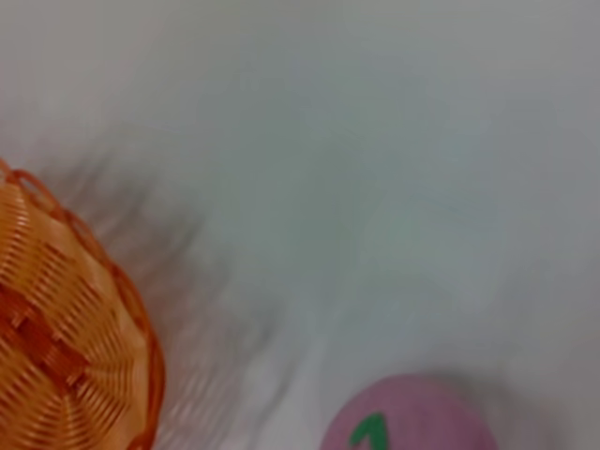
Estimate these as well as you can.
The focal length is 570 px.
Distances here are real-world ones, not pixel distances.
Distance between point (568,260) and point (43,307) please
23.7 centimeters
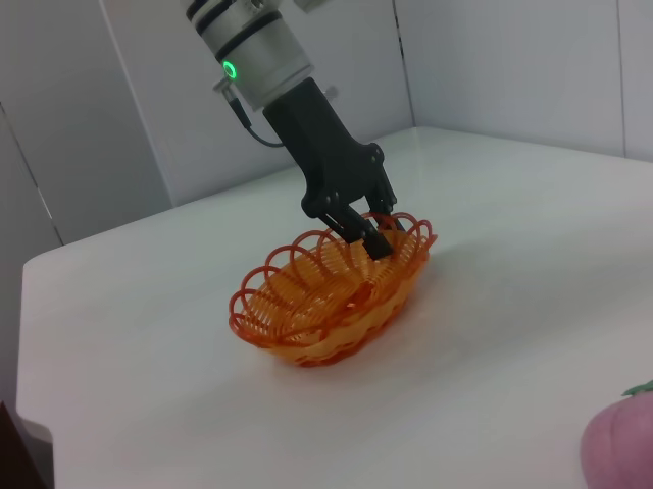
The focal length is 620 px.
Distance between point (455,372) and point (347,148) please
17.0 centimeters
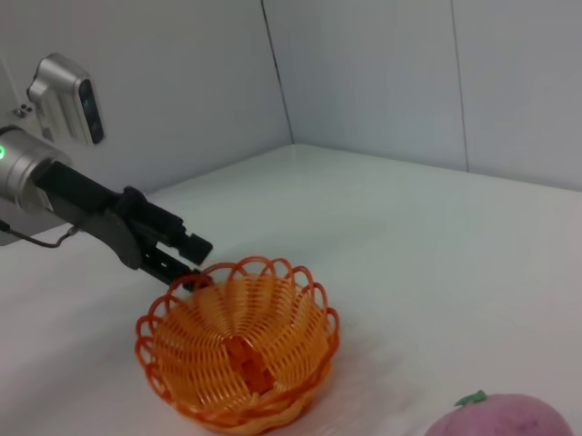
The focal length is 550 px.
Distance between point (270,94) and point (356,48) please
23.8 centimeters
